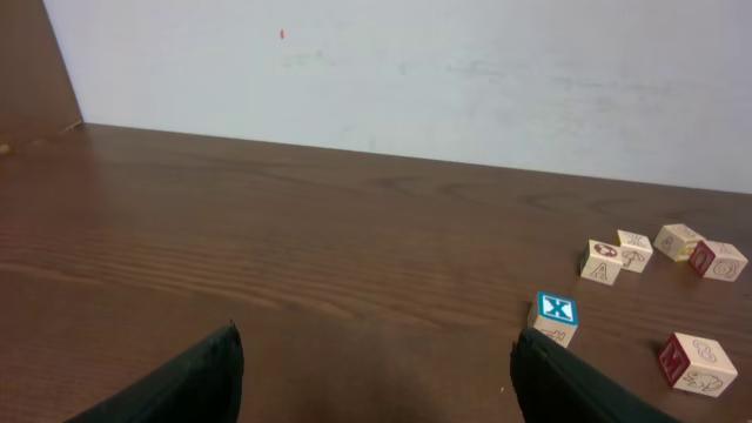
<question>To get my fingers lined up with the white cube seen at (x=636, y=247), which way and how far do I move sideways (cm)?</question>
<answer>Right 26.2 cm.</answer>
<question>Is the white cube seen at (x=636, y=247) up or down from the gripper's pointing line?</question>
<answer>Down.</answer>
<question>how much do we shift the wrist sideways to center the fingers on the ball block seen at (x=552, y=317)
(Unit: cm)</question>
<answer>Right 13.4 cm.</answer>
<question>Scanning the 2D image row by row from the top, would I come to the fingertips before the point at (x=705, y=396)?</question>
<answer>Yes.</answer>
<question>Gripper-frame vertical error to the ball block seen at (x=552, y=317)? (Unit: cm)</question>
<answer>Down 12.9 cm.</answer>
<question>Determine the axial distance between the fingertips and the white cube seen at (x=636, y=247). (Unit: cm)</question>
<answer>26.1 cm.</answer>
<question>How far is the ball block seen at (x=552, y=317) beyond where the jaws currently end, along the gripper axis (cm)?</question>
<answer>15.7 cm.</answer>
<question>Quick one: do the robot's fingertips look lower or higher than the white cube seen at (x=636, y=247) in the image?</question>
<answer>Lower.</answer>
